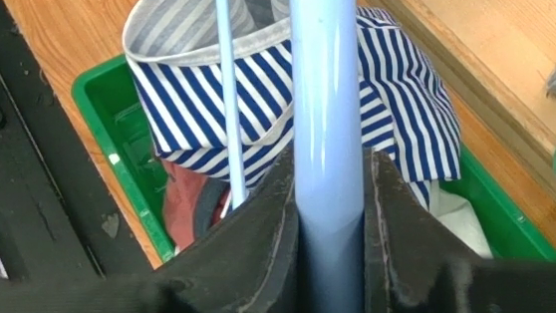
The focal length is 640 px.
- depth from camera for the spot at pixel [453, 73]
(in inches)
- 23 in or so.
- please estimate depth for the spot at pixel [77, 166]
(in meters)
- Its depth is about 0.61 m.
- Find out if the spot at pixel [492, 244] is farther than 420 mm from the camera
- yes
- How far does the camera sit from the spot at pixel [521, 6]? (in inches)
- 25 in from the camera.
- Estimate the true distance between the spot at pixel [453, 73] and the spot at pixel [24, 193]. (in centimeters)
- Roughly 40 cm.
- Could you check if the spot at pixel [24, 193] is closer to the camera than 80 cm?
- yes
